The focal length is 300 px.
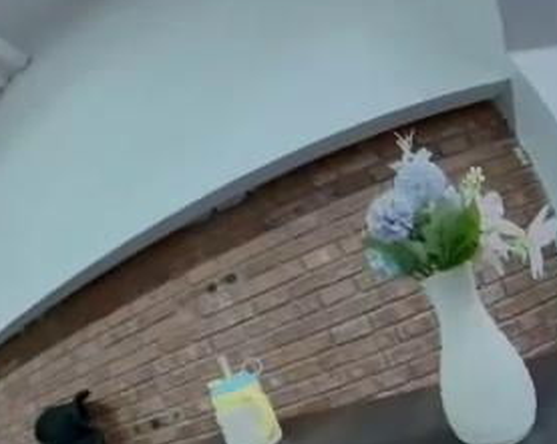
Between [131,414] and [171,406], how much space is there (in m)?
0.183

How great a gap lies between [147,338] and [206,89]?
873 millimetres

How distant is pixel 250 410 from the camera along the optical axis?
492 millimetres

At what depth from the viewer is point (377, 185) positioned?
978mm

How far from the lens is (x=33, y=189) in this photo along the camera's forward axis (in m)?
1.086

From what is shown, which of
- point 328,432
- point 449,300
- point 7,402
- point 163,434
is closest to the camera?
point 449,300

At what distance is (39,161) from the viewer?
112.5cm

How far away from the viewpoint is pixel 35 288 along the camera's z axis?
3.103 ft

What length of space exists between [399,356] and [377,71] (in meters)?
0.871

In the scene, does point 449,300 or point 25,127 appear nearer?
point 449,300

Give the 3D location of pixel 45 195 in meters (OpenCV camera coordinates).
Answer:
(-0.903, -0.167, 1.059)

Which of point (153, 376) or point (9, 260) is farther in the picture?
point (9, 260)

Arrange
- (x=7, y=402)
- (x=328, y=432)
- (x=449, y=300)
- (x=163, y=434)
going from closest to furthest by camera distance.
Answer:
(x=449, y=300)
(x=328, y=432)
(x=163, y=434)
(x=7, y=402)

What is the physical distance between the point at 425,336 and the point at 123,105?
1295 mm

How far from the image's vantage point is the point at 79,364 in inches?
37.44

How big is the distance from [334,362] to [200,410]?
1.557ft

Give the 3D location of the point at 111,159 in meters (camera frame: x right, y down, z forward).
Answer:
(-0.574, -0.249, 1.034)

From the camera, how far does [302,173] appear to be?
1.028m

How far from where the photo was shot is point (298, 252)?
0.948 metres

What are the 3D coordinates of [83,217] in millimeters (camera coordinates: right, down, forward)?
(-678, -53, 985)

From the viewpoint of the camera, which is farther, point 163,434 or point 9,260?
point 9,260

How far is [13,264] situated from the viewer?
1.003 metres

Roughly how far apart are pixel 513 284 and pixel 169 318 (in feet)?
3.651
